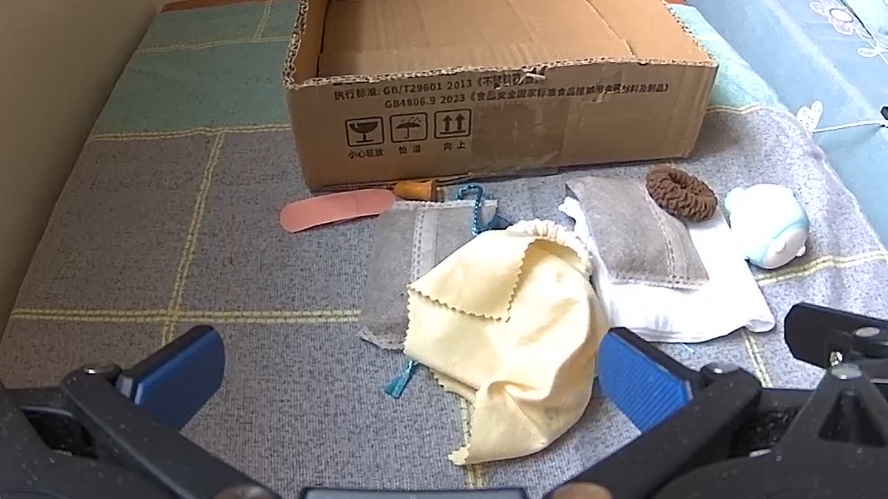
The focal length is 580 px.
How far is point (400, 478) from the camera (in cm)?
22.1
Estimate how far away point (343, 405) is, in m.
0.247
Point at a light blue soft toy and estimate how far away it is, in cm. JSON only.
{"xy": [768, 222], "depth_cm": 27.2}
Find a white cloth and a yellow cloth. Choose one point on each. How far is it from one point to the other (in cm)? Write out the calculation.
White cloth: pixel (729, 302), depth ≈ 26.5 cm
Yellow cloth: pixel (506, 323), depth ≈ 25.3 cm
Difference across the image ≈ 12.4 cm
Depth difference = 26.5 − 25.3 = 1.2 cm
Distance = √(difference across the image² + depth difference²) = √(12.4² + 1.2²) = 12.5 cm
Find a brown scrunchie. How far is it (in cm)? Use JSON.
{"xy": [682, 194], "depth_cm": 29.3}
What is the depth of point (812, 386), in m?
0.230
